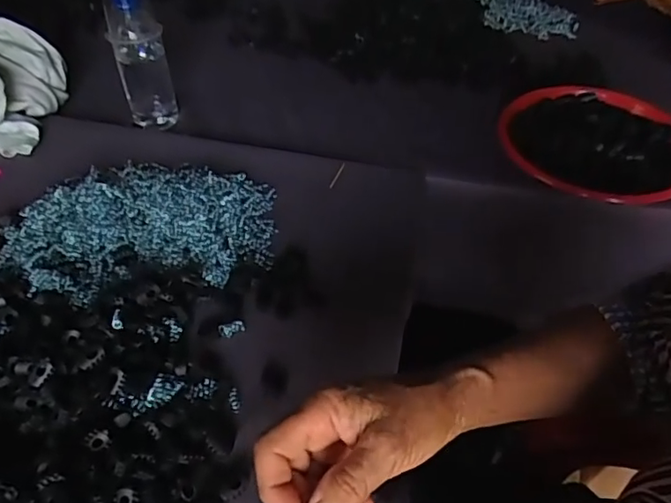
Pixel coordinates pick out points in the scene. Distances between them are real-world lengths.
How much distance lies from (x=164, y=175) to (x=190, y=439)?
315mm

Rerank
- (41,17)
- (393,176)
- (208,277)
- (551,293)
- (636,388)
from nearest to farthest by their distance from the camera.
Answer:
(636,388)
(208,277)
(393,176)
(551,293)
(41,17)

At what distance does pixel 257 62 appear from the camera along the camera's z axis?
33.21 inches

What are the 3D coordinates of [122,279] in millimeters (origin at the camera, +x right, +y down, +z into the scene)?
(-195, 26, 506)

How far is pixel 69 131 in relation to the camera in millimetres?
680

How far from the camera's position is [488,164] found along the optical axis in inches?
26.33

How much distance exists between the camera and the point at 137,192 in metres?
0.593

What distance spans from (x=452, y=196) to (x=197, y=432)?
16.41 inches

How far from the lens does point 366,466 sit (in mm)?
279

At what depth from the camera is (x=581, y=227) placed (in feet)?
2.255

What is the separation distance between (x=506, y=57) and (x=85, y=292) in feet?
2.216

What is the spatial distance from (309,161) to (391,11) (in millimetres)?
423

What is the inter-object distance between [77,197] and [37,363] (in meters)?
0.207

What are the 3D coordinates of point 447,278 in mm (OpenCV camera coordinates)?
(154, 38, 767)

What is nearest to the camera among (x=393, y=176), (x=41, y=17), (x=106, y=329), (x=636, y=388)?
(x=636, y=388)

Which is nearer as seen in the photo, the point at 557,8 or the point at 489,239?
the point at 489,239

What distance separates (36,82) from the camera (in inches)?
27.11

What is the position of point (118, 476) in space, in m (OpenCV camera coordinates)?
(-0.147, 0.152, 0.372)

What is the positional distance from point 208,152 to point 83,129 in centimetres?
16.3

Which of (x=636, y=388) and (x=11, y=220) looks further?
(x=11, y=220)

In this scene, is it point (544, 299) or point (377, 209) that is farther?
point (544, 299)

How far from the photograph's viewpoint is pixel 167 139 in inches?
26.82

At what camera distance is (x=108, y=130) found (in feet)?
2.238
